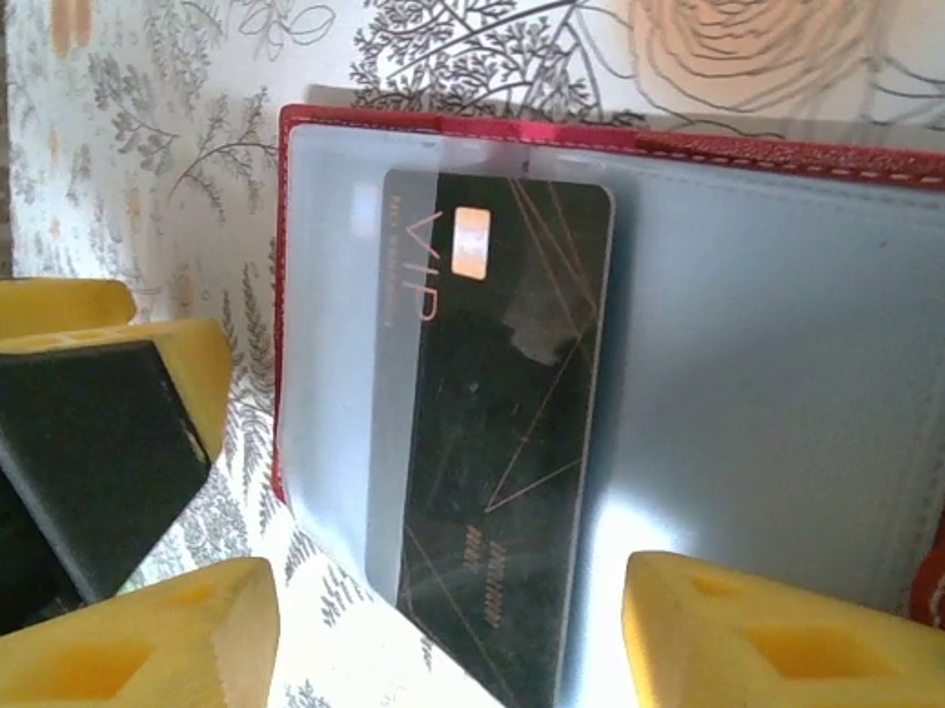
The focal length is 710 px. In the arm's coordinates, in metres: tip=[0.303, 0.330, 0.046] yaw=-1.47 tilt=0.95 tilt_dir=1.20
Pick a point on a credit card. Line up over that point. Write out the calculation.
Credit card: pixel (492, 428)
Going straight down, the gripper lands at: (578, 538)
Error right in the image ~ -0.019 m
Error up in the image ~ 0.015 m
Image right, in the arm's axes = (cos(yaw), sin(yaw)) = (cos(-1.47), sin(-1.47)) = (0.101, -0.995)
Image up, in the arm's axes = (-sin(yaw), cos(yaw)) = (0.995, 0.101)
Move = error right * image right + error up * image up = -0.019 * (0.101, -0.995) + 0.015 * (0.995, 0.101) = (0.013, 0.020) m
Target = tip + move = (0.303, 0.330) + (0.013, 0.020) = (0.316, 0.350) m
Length of the move = sqrt(0.013**2 + 0.020**2) = 0.024 m
Lined up to begin with (within 0.02 m)? 0.024 >= 0.02, so no
